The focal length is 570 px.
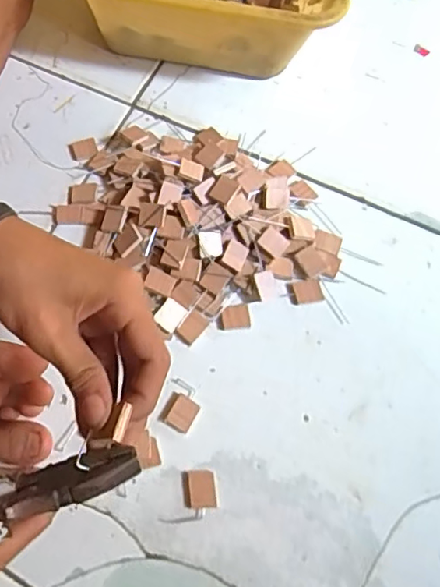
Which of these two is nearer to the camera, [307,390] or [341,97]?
[307,390]

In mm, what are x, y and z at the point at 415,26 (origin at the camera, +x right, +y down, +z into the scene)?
(228, -313, 655)

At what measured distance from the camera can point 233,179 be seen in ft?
1.713

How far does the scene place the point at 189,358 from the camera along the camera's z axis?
0.495 m

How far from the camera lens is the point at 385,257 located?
0.551 metres

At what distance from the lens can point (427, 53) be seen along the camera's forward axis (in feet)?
2.113

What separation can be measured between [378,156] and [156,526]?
15.28 inches

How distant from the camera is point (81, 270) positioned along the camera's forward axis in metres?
0.319

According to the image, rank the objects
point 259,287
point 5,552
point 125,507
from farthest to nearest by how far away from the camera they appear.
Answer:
point 259,287 → point 125,507 → point 5,552

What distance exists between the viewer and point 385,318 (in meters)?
0.532

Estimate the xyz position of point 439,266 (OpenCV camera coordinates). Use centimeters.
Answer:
(19.2, -3.1, 55.4)

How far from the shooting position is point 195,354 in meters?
0.498

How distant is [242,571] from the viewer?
456 millimetres

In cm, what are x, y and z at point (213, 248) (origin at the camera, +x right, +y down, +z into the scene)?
(-0.7, -4.2, 51.0)

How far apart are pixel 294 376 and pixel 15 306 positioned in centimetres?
26.6

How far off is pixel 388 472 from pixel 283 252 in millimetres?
181

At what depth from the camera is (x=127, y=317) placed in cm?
32.8

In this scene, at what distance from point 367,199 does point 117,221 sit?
0.791ft

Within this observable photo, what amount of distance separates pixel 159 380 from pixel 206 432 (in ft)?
0.524

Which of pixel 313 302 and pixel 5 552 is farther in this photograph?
pixel 313 302

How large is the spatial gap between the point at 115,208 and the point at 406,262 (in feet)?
0.874

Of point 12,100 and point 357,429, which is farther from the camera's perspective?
point 12,100

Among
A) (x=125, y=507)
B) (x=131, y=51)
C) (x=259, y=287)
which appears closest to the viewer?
(x=125, y=507)
